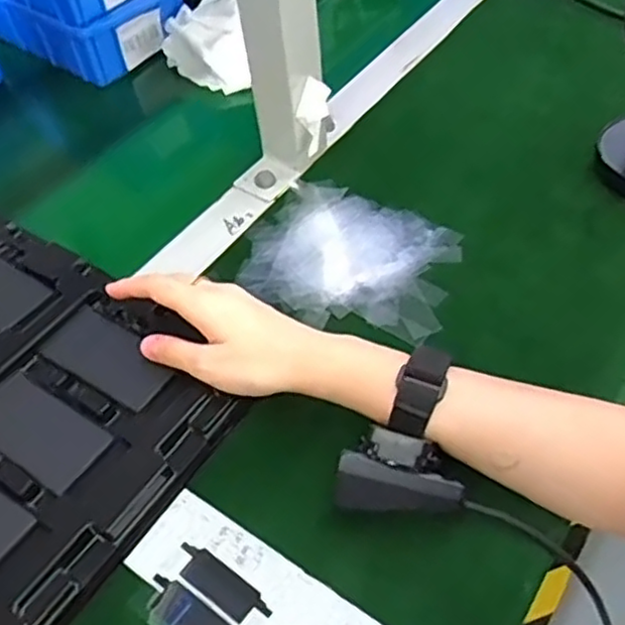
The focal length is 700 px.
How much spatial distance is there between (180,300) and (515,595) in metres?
0.251

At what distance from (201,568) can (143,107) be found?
52.2cm

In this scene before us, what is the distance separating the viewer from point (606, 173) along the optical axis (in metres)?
0.553

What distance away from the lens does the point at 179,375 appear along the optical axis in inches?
17.09

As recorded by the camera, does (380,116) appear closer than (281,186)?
No

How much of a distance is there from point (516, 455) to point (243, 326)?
0.569ft

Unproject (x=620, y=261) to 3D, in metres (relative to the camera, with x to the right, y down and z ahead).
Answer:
(0.234, -0.039, 0.517)

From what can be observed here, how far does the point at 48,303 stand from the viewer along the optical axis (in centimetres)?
48.9

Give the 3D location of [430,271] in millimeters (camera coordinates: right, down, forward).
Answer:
(89, -31, 517)

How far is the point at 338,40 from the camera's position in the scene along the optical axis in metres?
1.017

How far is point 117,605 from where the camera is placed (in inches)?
15.13

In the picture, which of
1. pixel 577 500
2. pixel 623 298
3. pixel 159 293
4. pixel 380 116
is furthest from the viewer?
pixel 380 116

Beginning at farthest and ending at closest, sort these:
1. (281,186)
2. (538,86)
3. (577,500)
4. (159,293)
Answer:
(538,86) > (281,186) > (159,293) > (577,500)

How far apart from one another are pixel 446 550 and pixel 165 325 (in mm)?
223

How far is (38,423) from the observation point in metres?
0.430

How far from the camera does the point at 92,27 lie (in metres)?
0.661

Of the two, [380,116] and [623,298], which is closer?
[623,298]

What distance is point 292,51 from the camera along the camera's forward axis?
0.510 m

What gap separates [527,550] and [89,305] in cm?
32.0

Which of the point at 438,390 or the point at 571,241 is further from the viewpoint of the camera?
the point at 571,241

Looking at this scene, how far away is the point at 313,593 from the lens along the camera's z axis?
377 millimetres

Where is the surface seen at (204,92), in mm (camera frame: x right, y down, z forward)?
(-107, -219, 701)
